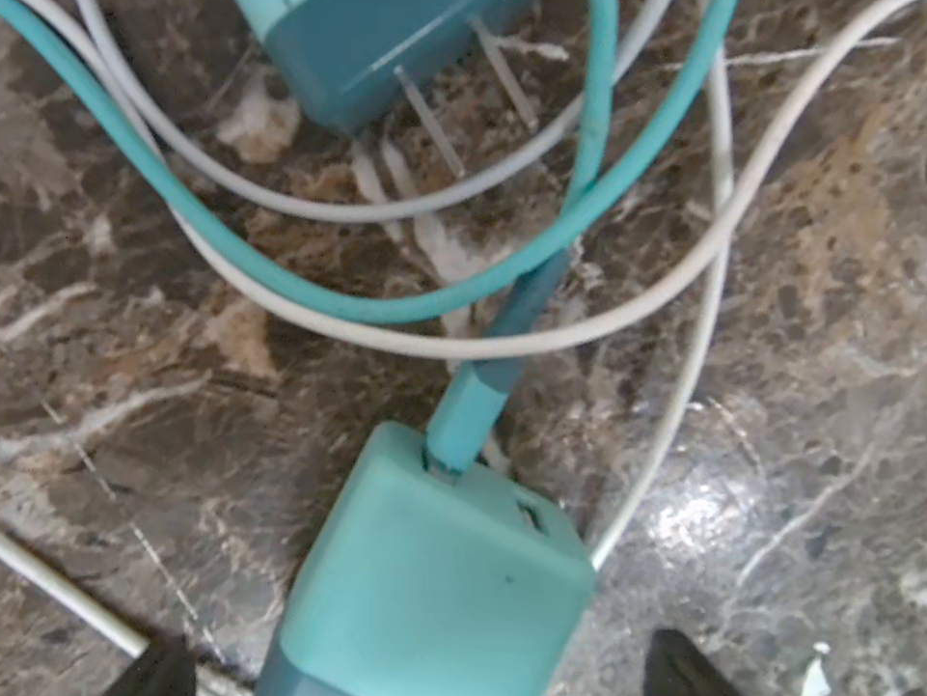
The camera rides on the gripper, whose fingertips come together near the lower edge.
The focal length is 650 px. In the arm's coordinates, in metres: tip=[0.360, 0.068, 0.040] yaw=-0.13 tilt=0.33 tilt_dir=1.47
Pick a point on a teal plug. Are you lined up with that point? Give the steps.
Teal plug: pixel (443, 591)
Where the gripper would land: (421, 659)
Error right in the picture ≈ 0.004 m
Error up in the picture ≈ 0.010 m
Picture right, in the arm's axes = (cos(yaw), sin(yaw)) = (cos(-0.13), sin(-0.13)) = (0.992, -0.130)
Picture up, in the arm's axes = (-sin(yaw), cos(yaw)) = (0.130, 0.992)
Move = error right * picture right + error up * picture up = 0.004 * (0.992, -0.130) + 0.010 * (0.130, 0.992) = (0.005, 0.009) m
Target = tip + move = (0.360, 0.068) + (0.005, 0.009) = (0.365, 0.077) m
Length of the move = sqrt(0.005^2 + 0.009^2) = 0.010 m
Lined up (within 0.02 m)? 0.010 < 0.02, so yes
